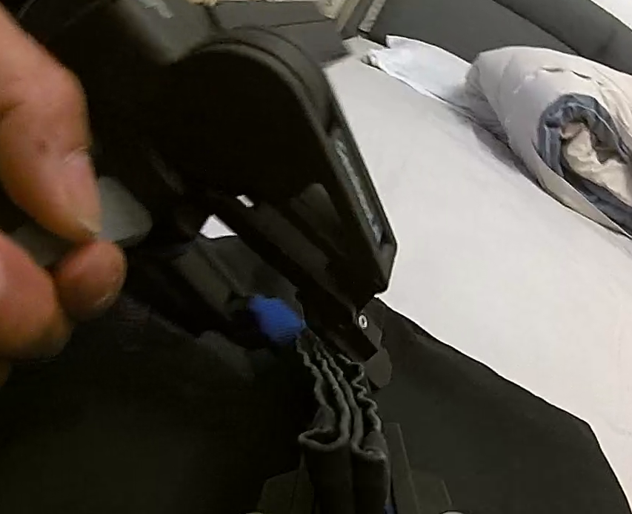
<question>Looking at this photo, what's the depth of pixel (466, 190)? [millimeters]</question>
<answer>The depth is 664 mm.</answer>
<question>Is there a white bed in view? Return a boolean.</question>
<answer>true</answer>
